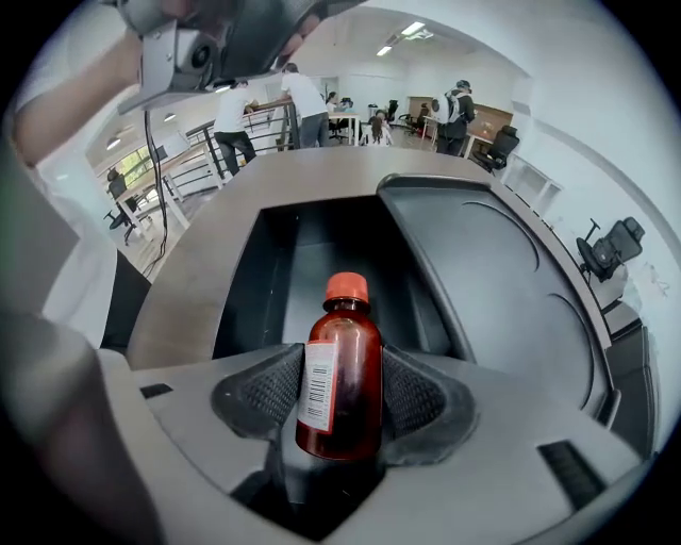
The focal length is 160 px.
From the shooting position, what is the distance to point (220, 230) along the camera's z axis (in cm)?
22.6

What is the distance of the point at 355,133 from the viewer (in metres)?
2.29

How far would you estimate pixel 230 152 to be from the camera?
1.42m

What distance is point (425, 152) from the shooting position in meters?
0.46

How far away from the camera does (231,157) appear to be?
1.46 meters

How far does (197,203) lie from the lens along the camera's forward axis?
174.7 cm

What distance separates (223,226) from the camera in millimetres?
232

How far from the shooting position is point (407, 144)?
3494 millimetres

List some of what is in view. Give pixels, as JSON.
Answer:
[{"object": "small amber bottle", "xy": [344, 366]}]

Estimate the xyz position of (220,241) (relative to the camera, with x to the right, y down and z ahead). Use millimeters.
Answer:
(-188, -42, 213)
